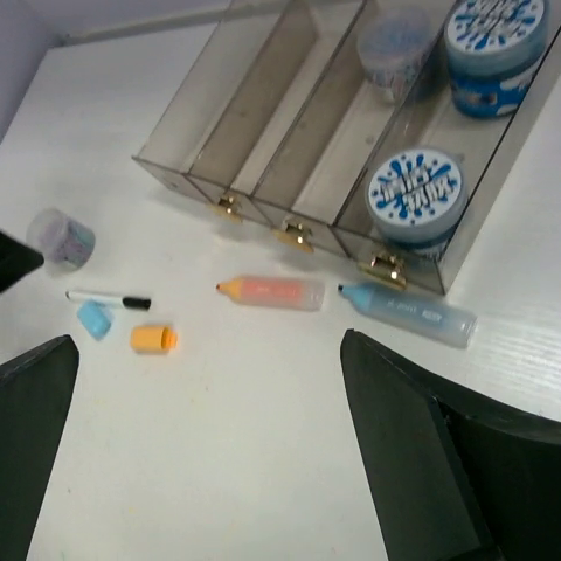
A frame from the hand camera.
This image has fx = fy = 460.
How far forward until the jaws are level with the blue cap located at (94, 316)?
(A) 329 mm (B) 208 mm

B

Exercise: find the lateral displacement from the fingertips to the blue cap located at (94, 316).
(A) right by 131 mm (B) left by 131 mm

B

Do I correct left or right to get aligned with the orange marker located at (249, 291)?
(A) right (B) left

A

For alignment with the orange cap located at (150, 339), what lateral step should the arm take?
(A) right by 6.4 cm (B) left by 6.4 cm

B

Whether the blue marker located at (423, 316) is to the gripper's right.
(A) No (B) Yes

B

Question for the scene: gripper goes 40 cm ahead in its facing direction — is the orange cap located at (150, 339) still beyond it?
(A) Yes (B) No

B

